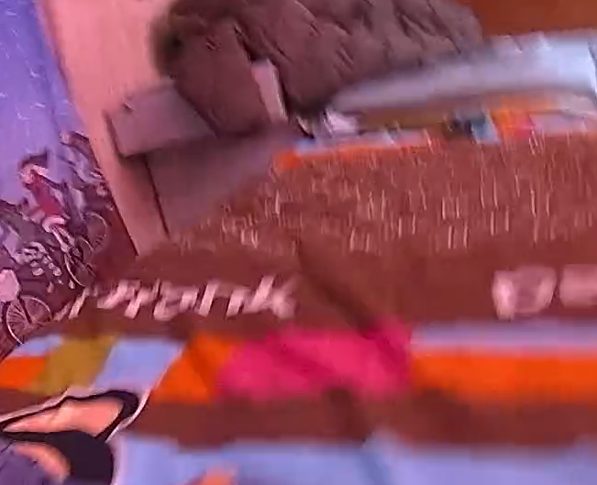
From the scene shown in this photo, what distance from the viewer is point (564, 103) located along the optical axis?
1.350m

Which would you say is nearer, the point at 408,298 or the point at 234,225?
the point at 408,298

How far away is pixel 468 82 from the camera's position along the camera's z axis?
147.8cm

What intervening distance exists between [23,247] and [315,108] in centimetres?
71.0

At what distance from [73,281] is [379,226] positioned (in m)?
0.678

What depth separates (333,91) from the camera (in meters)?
1.507

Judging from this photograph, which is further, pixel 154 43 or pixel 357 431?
pixel 154 43

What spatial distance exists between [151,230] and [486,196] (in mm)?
1065

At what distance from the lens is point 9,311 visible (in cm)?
109.2

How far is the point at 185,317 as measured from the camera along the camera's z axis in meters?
0.614

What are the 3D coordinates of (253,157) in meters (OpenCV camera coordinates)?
(-0.103, -0.195, 1.553)

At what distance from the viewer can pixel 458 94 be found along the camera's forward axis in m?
1.463

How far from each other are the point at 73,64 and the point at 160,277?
964mm

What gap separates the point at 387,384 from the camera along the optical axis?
0.422m

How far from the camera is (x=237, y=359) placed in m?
0.513

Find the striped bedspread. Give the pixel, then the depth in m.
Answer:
[459,368], 0.427 m

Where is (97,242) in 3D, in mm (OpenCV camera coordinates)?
(-395, -12, 1322)
